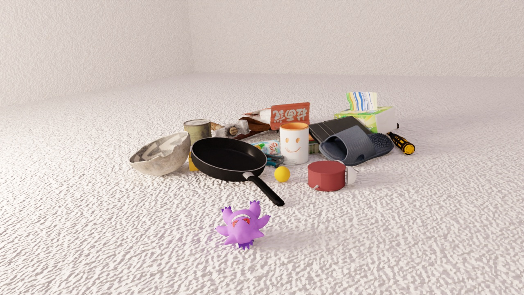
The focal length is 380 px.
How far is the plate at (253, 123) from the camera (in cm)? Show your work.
Opposite edges: (239, 119), (270, 129)
Actual span ≈ 11.6 cm
Span in pixels = sqrt((270 - 239)^2 + (129 - 119)^2) = 33 px
Depth = focal length * actual span / span in pixels = 380 * 11.6 / 33 = 133.6 cm
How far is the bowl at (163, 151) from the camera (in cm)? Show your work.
Opposite edges: (130, 165), (189, 135)
Actual span ≈ 18.3 cm
Span in pixels = sqrt((189 - 130)^2 + (165 - 135)^2) = 66 px
Depth = focal length * actual span / span in pixels = 380 * 18.3 / 66 = 105.4 cm
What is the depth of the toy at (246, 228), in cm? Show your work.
Opposite edges: (217, 226), (264, 226)
Actual span ≈ 8.7 cm
Span in pixels = 264 - 217 = 47 px
Depth = focal length * actual span / span in pixels = 380 * 8.7 / 47 = 70.3 cm
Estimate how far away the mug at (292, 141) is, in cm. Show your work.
Opposite edges: (294, 122), (294, 165)
Actual span ≈ 12.4 cm
Span in pixels = 165 - 122 = 43 px
Depth = focal length * actual span / span in pixels = 380 * 12.4 / 43 = 109.6 cm
